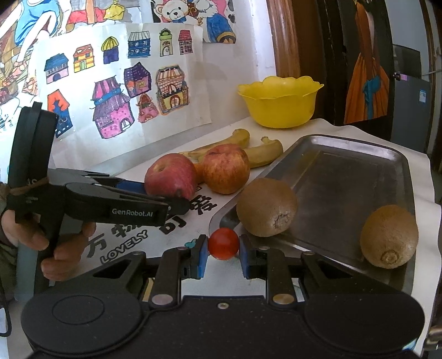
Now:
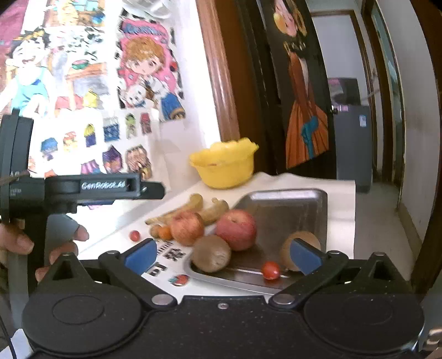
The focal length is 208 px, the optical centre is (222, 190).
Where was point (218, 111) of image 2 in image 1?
[275, 42]
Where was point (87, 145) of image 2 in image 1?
[107, 61]
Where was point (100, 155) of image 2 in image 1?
[122, 71]
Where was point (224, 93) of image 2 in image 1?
[284, 22]
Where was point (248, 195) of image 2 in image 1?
[308, 137]
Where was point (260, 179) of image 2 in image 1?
[321, 125]
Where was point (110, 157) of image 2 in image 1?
[135, 75]
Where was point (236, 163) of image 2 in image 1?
[296, 98]
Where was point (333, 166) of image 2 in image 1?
[387, 135]
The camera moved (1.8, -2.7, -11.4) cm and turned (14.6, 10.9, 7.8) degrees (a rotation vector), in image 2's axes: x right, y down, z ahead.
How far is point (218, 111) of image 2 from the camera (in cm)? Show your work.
Same point in image 1: (275, 42)
Lens distortion: too large to triangulate
Depth by eye ~ 69.2 cm
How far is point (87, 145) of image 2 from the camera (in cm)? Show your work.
Same point in image 1: (107, 61)
Lens distortion: too large to triangulate
Depth by eye ~ 38.8 cm
